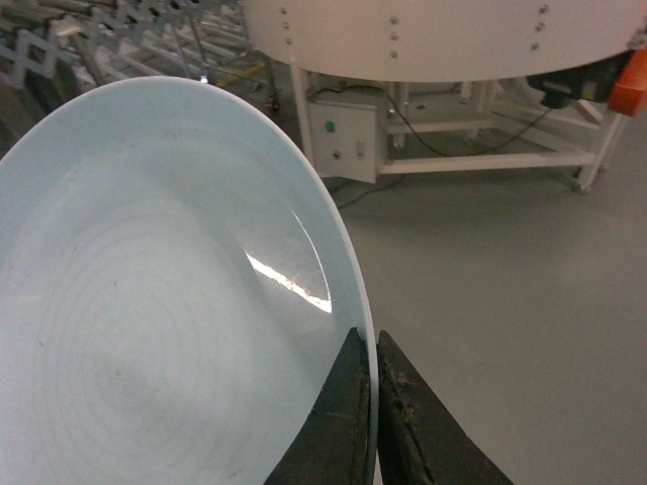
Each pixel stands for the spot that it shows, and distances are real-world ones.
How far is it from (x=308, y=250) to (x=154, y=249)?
0.198 feet

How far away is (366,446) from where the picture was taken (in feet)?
0.246

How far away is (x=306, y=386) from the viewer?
10.3 centimetres

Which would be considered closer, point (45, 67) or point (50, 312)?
point (50, 312)

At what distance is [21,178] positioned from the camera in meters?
0.146

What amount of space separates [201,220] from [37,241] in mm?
72

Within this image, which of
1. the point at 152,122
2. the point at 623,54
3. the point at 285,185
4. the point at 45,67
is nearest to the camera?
the point at 285,185

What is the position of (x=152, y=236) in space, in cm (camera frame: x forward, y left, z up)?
(13.7, 6.0, 0.5)

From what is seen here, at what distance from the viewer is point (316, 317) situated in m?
0.105

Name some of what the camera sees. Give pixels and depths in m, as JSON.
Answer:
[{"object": "blue tray", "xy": [152, 292], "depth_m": 0.133}]

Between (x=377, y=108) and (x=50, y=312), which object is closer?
(x=50, y=312)

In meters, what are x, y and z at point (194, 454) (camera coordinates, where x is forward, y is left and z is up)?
(0.118, 0.039, -0.059)

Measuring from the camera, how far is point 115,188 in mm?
144

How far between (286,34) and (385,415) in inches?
57.44

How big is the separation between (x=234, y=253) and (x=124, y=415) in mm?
63

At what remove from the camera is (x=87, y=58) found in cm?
159.6

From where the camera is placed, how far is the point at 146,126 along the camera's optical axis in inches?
5.25

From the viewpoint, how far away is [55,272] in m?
0.149
